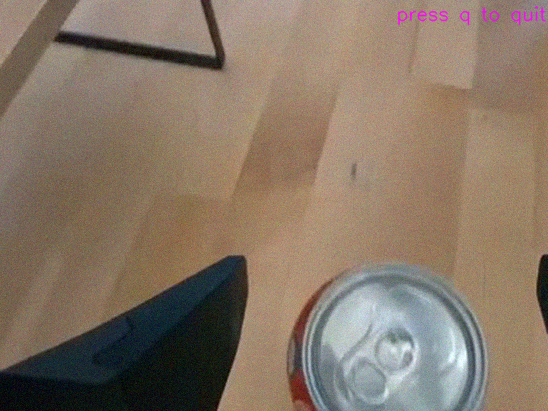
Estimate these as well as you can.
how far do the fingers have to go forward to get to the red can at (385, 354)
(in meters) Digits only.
0.016
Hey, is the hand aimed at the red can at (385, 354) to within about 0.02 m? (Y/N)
N
